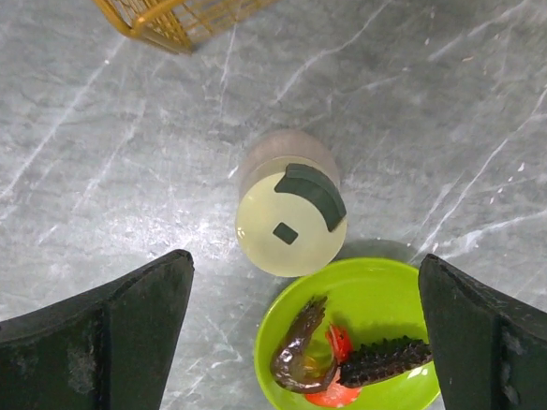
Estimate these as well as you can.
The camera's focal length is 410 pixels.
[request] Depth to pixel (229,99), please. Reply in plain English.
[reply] Its depth is about 26.0 centimetres.
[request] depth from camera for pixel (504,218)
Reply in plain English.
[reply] I'd estimate 27.7 centimetres.
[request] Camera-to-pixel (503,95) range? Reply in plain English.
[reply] Its depth is about 25.5 centimetres.
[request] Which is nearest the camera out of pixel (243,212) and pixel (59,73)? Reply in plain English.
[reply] That's pixel (243,212).
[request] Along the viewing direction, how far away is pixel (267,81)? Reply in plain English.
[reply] Around 25.6 centimetres.
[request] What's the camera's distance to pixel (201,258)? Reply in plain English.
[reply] Close to 28.9 centimetres.
